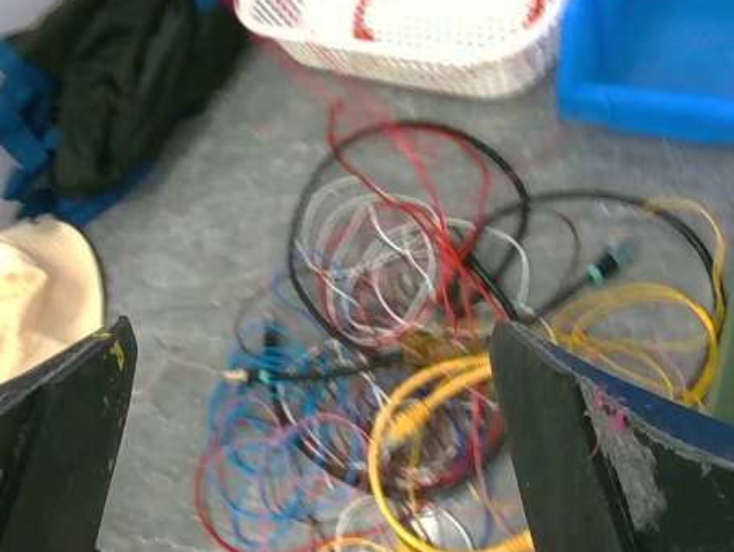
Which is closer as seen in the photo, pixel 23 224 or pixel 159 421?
pixel 159 421

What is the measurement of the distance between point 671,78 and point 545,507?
0.50 metres

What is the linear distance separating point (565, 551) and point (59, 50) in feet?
2.44

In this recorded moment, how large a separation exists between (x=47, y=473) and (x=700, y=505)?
0.09 metres

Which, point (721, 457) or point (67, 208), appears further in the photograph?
point (67, 208)

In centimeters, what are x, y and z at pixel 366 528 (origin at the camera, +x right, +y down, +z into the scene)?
(-0.1, 18.4, 46.8)

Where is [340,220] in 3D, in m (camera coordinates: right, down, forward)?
(-0.026, -0.052, 0.592)

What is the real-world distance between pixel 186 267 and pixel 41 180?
0.22m

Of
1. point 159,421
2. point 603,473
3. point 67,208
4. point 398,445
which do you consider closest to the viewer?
point 603,473

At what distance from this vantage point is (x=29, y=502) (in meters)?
0.09

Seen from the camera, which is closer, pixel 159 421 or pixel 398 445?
pixel 398 445

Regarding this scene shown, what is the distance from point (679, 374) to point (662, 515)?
0.40 metres

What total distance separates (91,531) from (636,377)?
404 millimetres

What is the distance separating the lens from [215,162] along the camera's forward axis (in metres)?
0.69

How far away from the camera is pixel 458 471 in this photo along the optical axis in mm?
457

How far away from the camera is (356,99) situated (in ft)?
2.13

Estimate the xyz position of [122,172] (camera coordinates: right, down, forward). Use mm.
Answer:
(-270, -114, 673)

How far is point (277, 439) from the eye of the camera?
520 mm

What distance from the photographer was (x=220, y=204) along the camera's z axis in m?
0.66

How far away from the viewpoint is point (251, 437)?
0.53m

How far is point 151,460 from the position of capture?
0.56m

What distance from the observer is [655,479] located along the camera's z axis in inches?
3.21

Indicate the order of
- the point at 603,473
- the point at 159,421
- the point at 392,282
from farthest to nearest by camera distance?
the point at 159,421, the point at 392,282, the point at 603,473
